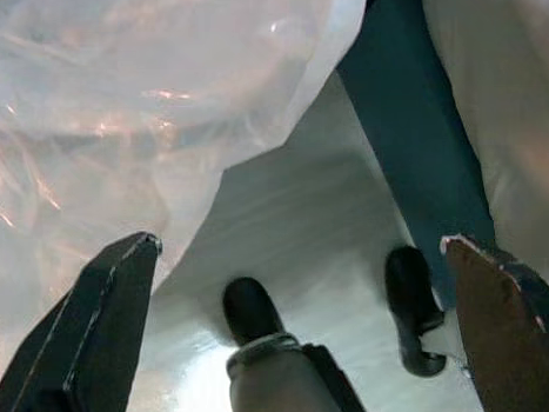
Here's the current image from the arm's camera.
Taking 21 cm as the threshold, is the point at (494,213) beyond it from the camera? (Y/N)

Y.

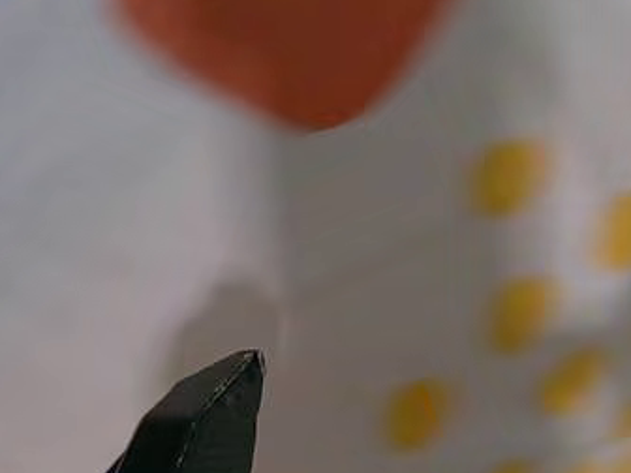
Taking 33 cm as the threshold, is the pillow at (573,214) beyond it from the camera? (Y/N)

N.

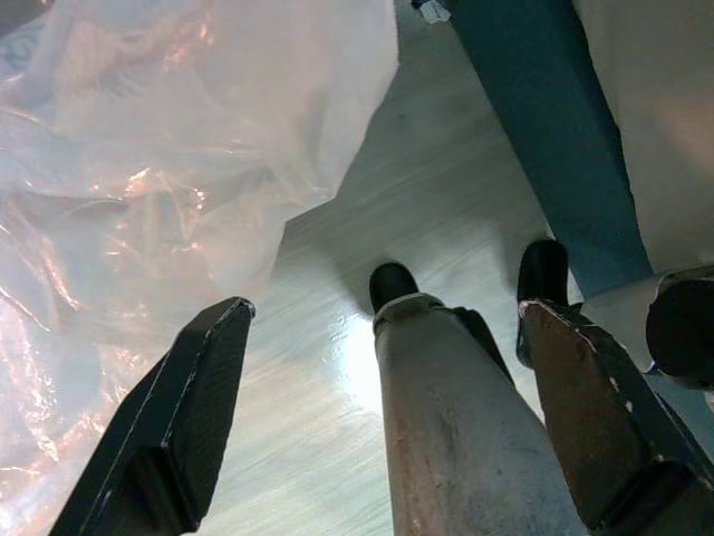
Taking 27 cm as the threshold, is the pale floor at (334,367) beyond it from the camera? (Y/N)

Y.

